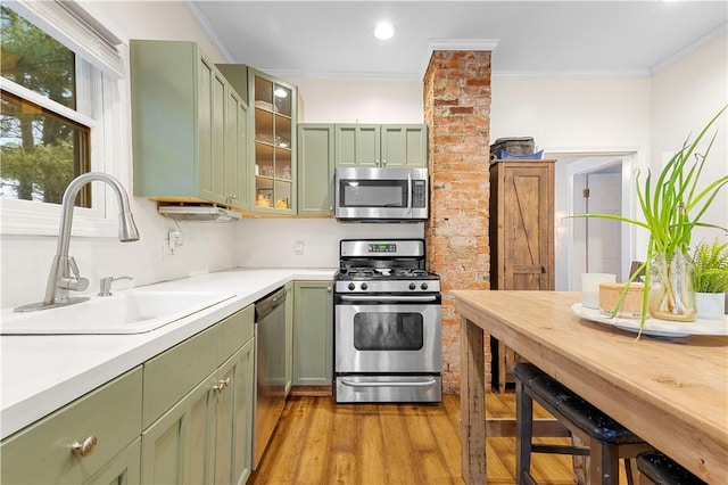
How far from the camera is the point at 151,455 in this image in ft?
2.66

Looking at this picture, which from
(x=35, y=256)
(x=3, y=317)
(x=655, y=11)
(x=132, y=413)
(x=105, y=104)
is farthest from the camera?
(x=655, y=11)

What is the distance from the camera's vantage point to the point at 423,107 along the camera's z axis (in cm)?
314

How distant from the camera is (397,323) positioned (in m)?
2.42

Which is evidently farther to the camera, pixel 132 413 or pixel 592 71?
pixel 592 71

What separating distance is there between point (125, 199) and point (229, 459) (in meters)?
1.07

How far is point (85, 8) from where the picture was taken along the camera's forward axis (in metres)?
1.34

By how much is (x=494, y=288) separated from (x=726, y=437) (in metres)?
2.45

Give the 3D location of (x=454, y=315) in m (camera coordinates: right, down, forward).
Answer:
(0.73, 0.59, 2.65)

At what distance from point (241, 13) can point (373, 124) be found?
1226mm

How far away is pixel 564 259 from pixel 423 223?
2.79m

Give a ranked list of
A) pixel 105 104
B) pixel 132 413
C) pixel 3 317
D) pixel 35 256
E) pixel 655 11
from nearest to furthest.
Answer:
pixel 132 413 < pixel 3 317 < pixel 35 256 < pixel 105 104 < pixel 655 11

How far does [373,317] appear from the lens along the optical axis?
7.91ft

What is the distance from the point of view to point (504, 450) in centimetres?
190

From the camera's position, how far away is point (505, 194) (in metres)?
2.63

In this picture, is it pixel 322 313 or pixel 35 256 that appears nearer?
pixel 35 256

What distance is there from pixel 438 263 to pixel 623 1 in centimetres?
217

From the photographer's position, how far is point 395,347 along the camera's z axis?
2414mm

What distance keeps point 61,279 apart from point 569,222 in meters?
5.19

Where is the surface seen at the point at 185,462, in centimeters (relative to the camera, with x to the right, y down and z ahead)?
(-53, 66, 98)

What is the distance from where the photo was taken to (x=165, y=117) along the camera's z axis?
1665 mm

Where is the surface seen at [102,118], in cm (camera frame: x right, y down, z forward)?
(-122, -58, 153)

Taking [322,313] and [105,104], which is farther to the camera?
[322,313]
